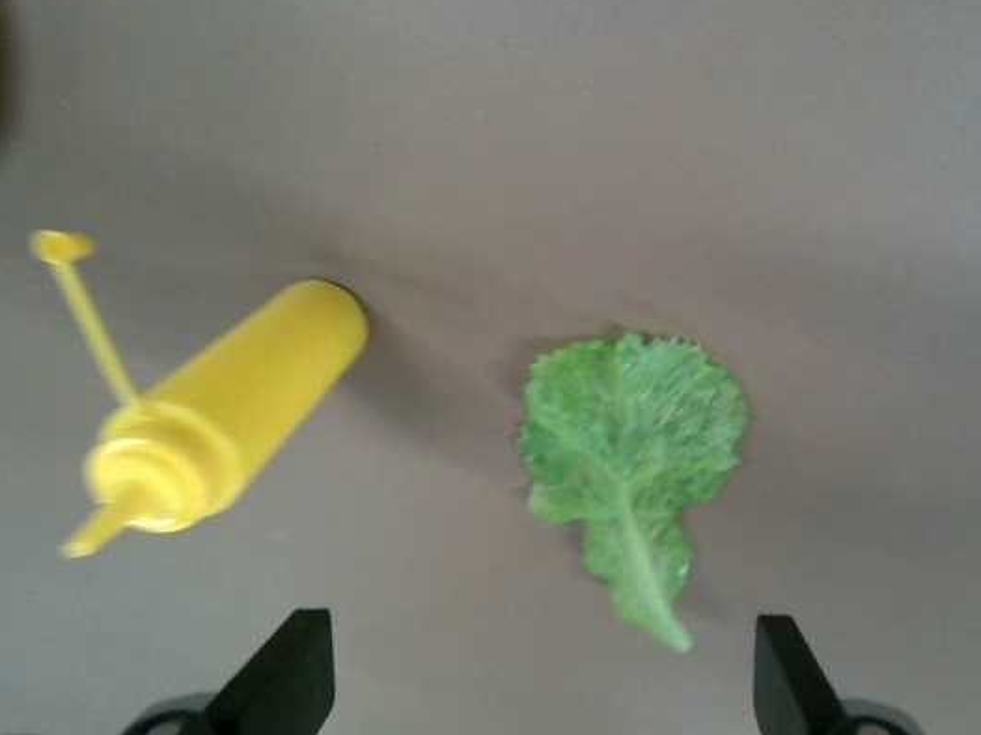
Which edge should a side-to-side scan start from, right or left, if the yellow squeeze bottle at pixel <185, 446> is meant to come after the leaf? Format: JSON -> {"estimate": "right"}
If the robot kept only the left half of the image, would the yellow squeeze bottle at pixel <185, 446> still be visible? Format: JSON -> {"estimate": "yes"}
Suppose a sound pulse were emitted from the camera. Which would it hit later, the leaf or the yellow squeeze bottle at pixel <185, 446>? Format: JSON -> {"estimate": "the leaf"}
